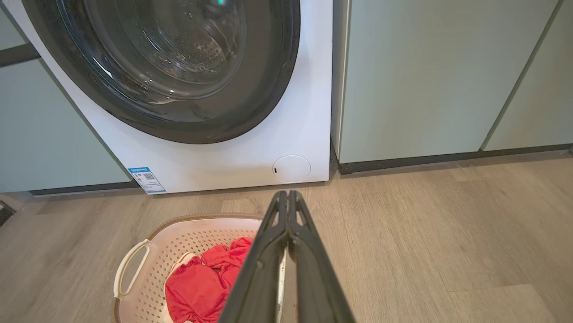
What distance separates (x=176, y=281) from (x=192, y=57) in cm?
47.6

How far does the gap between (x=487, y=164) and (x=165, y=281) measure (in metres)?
0.972

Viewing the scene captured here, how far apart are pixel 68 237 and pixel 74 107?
0.444 meters

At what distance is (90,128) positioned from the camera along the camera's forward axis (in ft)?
1.855

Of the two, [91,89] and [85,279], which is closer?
[91,89]

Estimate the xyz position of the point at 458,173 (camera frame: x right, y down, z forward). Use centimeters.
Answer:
(55.1, 4.3, 68.5)

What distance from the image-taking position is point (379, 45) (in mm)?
450

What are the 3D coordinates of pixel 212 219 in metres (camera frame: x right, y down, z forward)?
(-0.156, 0.130, 0.482)

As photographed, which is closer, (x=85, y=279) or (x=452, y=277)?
(x=452, y=277)

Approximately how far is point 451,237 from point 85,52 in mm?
915

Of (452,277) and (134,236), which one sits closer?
(452,277)

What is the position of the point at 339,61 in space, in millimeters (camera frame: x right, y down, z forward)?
(118, -213, 476)

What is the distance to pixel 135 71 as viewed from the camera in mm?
474

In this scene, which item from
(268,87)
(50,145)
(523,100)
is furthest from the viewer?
(50,145)

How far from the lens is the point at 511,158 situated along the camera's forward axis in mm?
697

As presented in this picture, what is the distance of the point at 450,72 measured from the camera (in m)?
0.489

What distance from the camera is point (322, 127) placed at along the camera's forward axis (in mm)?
559

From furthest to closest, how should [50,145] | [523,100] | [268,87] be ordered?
[50,145] > [523,100] > [268,87]

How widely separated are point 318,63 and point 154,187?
0.623m

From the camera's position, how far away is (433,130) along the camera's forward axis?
0.588 m

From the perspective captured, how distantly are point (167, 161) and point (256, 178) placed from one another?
26.0 centimetres

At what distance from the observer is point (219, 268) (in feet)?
1.571

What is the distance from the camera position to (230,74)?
46.8cm
